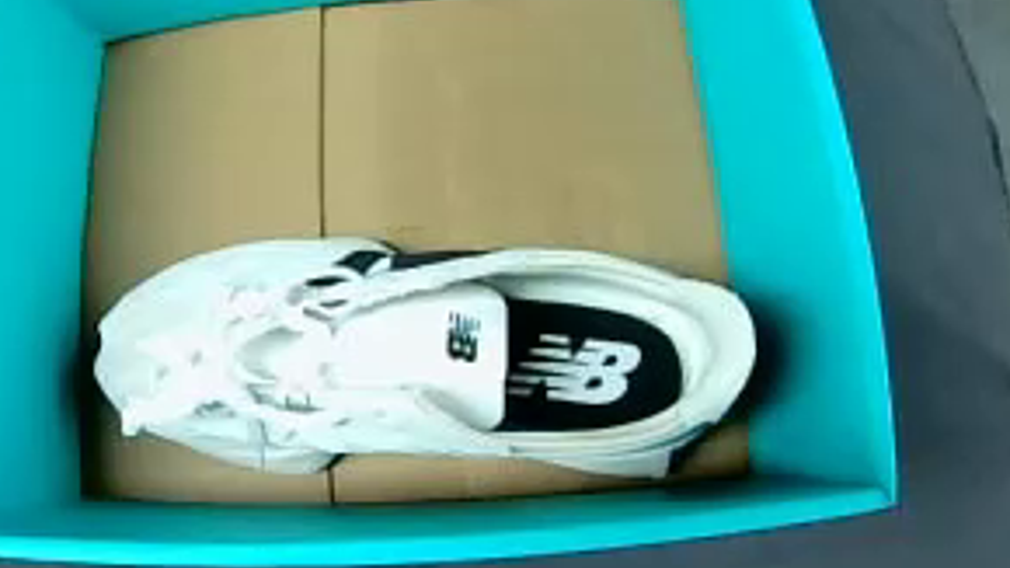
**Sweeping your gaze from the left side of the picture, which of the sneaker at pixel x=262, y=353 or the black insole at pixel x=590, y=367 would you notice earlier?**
the sneaker

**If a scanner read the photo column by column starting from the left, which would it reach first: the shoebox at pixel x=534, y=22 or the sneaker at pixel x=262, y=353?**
the sneaker

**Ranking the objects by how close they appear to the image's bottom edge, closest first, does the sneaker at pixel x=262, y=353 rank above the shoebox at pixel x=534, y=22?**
yes

